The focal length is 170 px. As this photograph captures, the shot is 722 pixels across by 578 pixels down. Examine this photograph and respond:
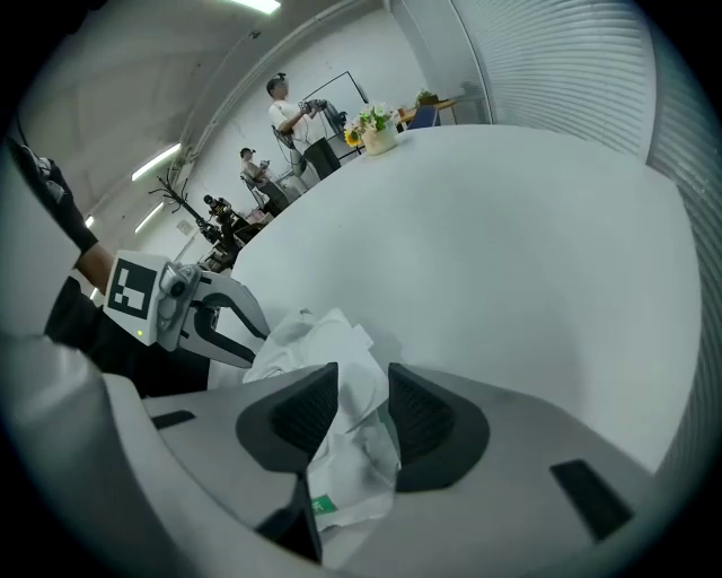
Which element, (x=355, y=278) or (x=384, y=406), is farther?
(x=355, y=278)

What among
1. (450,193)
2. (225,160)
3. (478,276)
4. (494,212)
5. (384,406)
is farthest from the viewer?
(225,160)

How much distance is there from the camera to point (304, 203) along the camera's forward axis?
0.59m

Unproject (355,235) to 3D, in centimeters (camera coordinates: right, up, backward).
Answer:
(-1.3, 8.6, -29.3)

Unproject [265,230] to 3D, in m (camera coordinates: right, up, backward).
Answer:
(-0.410, 0.224, -0.643)

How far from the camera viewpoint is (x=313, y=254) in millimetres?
326

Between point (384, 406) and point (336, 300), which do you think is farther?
point (336, 300)

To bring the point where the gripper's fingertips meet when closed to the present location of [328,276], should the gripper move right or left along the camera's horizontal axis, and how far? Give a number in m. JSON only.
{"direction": "left", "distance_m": 0.047}

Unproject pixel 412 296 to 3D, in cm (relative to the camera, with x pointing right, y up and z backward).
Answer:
(5.2, -1.3, -17.8)

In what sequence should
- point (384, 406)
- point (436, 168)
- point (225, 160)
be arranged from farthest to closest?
1. point (225, 160)
2. point (436, 168)
3. point (384, 406)

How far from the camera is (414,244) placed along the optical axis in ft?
0.72

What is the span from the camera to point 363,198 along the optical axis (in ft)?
1.23

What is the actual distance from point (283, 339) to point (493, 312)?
0.683ft

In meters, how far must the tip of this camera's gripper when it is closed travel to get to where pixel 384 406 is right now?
0.06

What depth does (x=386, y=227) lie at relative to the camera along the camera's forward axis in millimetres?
268

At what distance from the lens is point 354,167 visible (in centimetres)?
58.4

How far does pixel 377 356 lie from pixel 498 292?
13.0 centimetres

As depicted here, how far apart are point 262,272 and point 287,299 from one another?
0.19m

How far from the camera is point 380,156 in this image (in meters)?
0.54

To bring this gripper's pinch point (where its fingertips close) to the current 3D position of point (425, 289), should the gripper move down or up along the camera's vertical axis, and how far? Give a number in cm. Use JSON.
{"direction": "up", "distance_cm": 4.7}

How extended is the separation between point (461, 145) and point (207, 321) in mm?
659

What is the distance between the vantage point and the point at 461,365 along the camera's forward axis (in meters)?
0.12

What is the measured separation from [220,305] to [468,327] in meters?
0.28

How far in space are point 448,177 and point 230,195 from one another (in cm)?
425.6

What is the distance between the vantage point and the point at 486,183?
0.23 meters

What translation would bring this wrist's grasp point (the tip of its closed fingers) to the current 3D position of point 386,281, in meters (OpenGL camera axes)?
(0.035, 0.056, -0.099)

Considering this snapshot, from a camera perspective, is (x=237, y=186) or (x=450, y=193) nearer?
(x=450, y=193)
